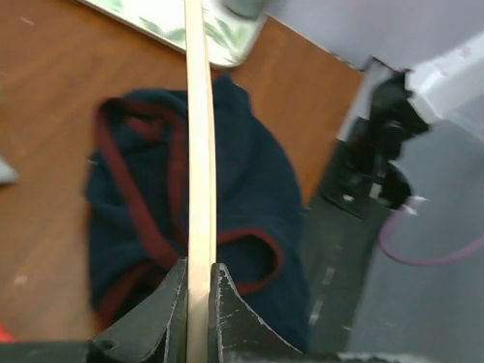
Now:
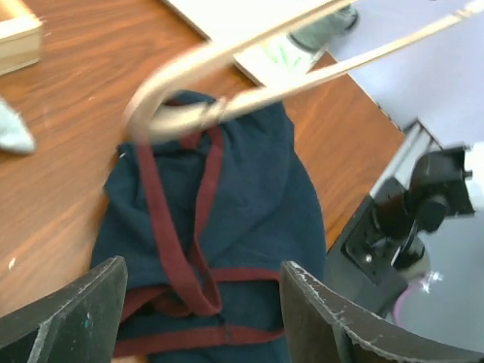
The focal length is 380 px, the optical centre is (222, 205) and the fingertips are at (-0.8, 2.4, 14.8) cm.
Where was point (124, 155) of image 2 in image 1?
[98, 162]
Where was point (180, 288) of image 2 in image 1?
[161, 259]
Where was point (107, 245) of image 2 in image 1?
[98, 243]
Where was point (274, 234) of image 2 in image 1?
[249, 197]
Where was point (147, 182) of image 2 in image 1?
[119, 180]
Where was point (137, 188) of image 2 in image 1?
[112, 188]
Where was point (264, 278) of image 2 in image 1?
[244, 235]
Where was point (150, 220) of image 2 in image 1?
[127, 212]
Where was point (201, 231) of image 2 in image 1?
[177, 210]
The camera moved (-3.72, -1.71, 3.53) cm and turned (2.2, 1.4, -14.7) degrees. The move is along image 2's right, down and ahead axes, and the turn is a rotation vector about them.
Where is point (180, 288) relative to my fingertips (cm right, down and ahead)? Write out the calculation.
Match in image 1: (161, 259)
Lens distortion: small
Corrected for the turn = (161, 259) rotated by (-2.2, -1.4, 14.7) degrees = (137, 255)
Parallax in x = 137 - 180 = -43 px
Pixels from centre = 137 - 222 = -85 px
Depth = (focal length × move right - pixels from centre × move ahead) / parallax = (380 × (-3.72) - (-85) × 3.53) / (-43) = (-1413.6 - (-300.05)) / (-43) = -1113.55 / (-43) = 25.9 cm
Right of the camera = (x - centre x) × depth / focal length = (180 - 222) × 25.9 / 380 = -2.9 cm
Down from the camera = (y - centre y) × depth / focal length = (288 - 205) × 25.9 / 380 = 5.7 cm
From the fingertips = (right, down, depth) - fingertips = (-2.9, 5.7, 25.9) - (-0.8, 2.4, 14.8) = (-2.1, 3.3, 11.1) cm
Between the fingers? no
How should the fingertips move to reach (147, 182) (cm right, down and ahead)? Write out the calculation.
Match in image 1: (119, 180)
Lens distortion: small
Corrected for the turn = (119, 180) rotated by (-2.2, -1.4, 14.7) degrees = (117, 168)
Parallax in x = 117 - 147 = -30 px
Pixels from centre = 117 - 222 = -105 px
Depth = (focal length × move right - pixels from centre × move ahead) / parallax = (380 × (-3.72) - (-105) × 3.53) / (-30) = (-1413.6 - (-370.65)) / (-30) = -1042.95 / (-30) = 34.8 cm
Right of the camera = (x - centre x) × depth / focal length = (147 - 222) × 34.8 / 380 = -6.9 cm
Down from the camera = (y - centre y) × depth / focal length = (182 - 205) × 34.8 / 380 = -2.1 cm
From the fingertips = (right, down, depth) - fingertips = (-6.9, -2.1, 34.8) - (-0.8, 2.4, 14.8) = (-6.1, -4.5, 20.0) cm
Between the fingers? no
